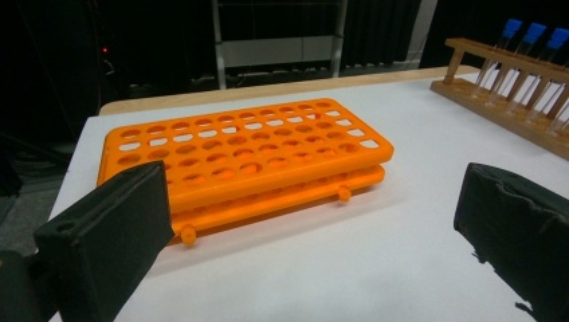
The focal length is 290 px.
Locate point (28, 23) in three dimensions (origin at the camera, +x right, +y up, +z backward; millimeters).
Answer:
(-921, 497, -1043)

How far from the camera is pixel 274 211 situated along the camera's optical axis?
0.854 feet

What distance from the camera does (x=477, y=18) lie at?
48.27 inches

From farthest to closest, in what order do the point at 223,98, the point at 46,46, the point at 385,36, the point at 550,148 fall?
1. the point at 385,36
2. the point at 46,46
3. the point at 223,98
4. the point at 550,148

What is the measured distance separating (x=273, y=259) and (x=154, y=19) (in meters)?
1.681

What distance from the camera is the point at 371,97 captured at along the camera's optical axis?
0.477 m

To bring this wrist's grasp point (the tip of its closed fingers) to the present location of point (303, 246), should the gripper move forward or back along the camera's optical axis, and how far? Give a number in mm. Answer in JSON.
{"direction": "forward", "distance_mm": 117}

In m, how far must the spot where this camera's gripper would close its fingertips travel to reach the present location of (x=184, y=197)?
0.123

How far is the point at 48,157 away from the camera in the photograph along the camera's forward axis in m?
1.174

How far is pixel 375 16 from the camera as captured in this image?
230.6 cm

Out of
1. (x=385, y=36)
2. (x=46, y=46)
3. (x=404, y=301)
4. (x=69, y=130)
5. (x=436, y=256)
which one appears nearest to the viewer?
(x=404, y=301)

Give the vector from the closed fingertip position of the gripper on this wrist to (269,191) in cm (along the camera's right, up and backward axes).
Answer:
(-2.2, -1.7, -12.7)

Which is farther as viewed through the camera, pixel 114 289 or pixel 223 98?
pixel 223 98

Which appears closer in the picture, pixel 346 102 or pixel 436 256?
pixel 436 256

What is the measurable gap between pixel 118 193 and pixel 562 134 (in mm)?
490

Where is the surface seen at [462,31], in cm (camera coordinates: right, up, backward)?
(80.0, 58.6, -130.2)

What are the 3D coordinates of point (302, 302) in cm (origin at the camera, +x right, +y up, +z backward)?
(1.2, -9.4, -19.3)

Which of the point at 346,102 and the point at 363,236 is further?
the point at 346,102

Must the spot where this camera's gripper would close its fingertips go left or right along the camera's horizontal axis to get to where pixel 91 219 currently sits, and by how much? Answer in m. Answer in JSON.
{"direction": "left", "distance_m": 0.049}

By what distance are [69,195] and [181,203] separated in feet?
0.469

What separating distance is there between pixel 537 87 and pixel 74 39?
1.448 meters

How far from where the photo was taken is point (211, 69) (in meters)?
2.167

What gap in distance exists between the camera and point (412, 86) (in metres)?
0.523

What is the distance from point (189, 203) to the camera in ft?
0.679

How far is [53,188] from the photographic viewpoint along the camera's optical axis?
1.171 meters

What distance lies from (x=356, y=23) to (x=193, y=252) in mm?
2439

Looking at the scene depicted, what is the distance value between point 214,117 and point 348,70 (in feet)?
7.699
